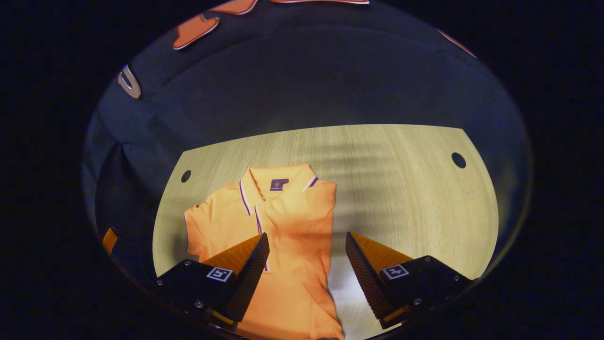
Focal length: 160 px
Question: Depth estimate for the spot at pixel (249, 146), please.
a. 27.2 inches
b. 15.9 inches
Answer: b

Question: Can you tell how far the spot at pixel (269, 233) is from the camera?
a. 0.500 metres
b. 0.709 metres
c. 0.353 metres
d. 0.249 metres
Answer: d

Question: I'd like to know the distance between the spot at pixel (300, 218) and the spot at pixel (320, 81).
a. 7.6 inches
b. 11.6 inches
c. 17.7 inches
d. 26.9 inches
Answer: b

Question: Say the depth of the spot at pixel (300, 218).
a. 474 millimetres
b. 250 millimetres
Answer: b

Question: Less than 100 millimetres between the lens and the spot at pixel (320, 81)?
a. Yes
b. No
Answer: b

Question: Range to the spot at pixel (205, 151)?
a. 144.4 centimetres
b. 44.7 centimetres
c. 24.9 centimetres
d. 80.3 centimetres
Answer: b

